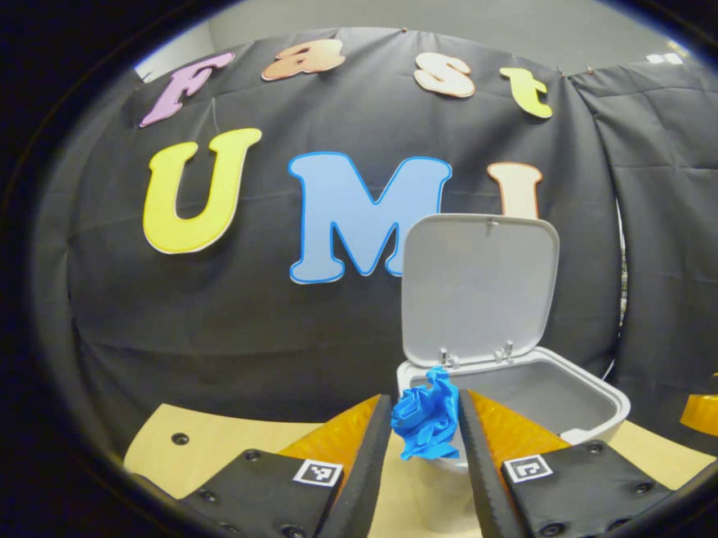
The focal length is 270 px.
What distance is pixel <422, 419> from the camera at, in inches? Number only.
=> 4.5
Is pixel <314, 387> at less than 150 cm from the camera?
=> yes
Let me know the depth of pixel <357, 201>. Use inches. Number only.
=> 23.8
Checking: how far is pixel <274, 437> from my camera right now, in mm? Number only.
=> 457
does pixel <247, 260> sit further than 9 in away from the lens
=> yes
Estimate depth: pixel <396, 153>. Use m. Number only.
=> 0.621
